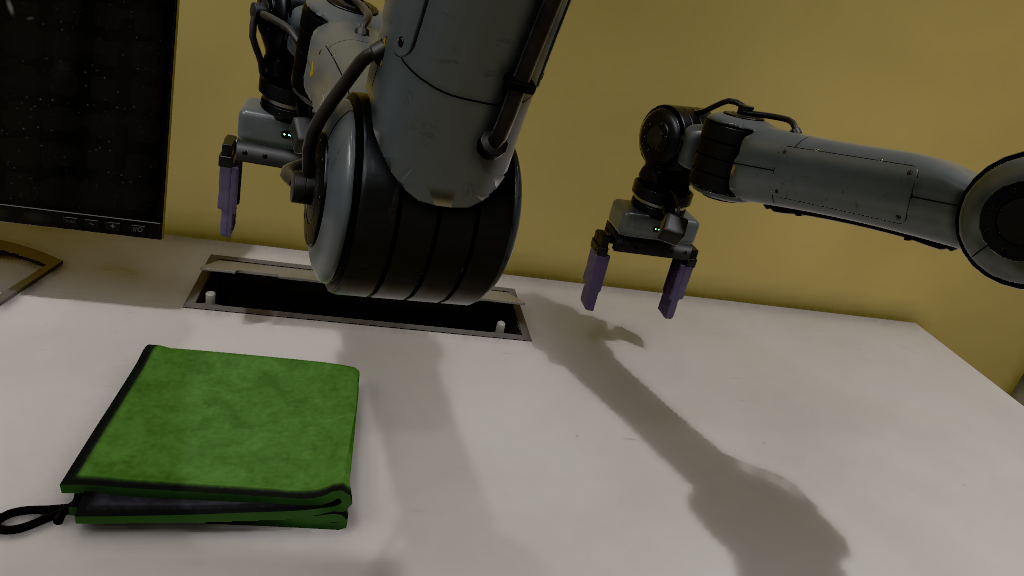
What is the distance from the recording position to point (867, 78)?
3.226ft

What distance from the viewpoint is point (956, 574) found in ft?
2.11

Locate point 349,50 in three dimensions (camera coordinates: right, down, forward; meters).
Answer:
(-0.110, -0.160, 0.479)

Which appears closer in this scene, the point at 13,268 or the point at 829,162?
the point at 829,162

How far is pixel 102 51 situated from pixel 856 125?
94.3cm

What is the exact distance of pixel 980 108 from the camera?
1.03 meters

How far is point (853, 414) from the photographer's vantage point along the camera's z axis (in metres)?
0.87

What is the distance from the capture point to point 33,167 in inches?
26.81

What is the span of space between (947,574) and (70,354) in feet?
2.73

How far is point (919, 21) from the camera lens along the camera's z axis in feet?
3.14

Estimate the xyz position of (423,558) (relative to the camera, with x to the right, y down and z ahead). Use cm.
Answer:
(-6.7, 20.5, 53.8)

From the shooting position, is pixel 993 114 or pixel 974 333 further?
pixel 974 333

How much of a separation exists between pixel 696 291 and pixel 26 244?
900 mm

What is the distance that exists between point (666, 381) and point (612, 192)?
0.29 m

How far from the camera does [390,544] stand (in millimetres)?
543

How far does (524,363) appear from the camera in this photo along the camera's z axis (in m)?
0.82

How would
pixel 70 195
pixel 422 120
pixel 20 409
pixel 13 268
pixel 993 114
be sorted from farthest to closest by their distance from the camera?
pixel 993 114 → pixel 13 268 → pixel 70 195 → pixel 20 409 → pixel 422 120

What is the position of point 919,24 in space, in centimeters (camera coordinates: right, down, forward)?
(55.0, -35.6, 95.9)

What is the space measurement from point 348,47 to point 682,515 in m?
0.48

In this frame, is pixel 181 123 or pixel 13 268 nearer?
pixel 13 268

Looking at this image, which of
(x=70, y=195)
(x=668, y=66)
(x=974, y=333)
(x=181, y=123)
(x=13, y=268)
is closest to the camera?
(x=70, y=195)

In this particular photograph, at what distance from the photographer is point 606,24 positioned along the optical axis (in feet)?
2.94

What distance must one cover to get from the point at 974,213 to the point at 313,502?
0.53 meters
